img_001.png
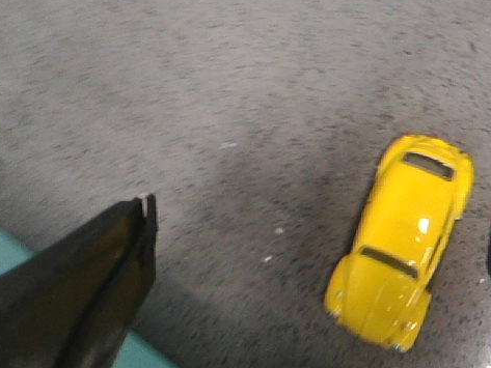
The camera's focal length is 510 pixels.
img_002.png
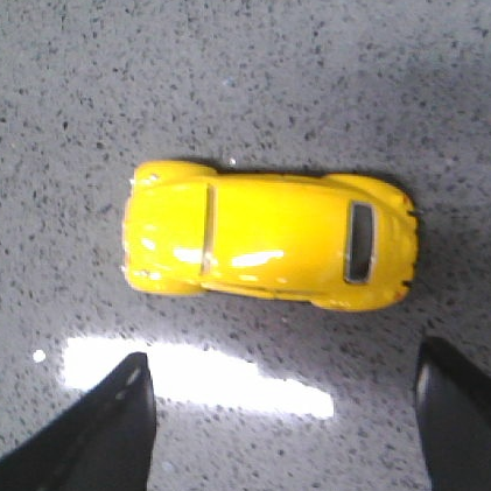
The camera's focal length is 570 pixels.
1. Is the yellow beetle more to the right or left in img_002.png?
right
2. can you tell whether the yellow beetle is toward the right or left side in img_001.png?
right
